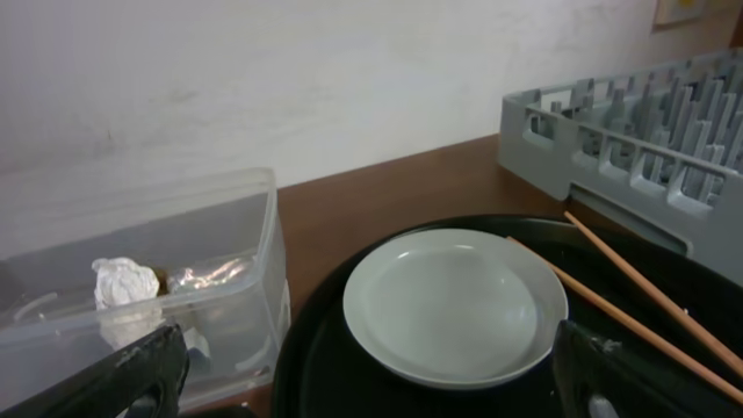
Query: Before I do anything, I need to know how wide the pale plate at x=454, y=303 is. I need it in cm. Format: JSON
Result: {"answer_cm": 18.3}
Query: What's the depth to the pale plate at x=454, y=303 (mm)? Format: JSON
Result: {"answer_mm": 344}
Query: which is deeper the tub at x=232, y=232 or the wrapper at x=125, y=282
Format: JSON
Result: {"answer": "tub"}
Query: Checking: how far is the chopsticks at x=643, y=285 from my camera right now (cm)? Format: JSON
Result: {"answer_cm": 31.1}
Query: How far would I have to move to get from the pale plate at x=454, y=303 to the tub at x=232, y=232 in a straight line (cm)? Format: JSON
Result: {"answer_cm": 25.1}
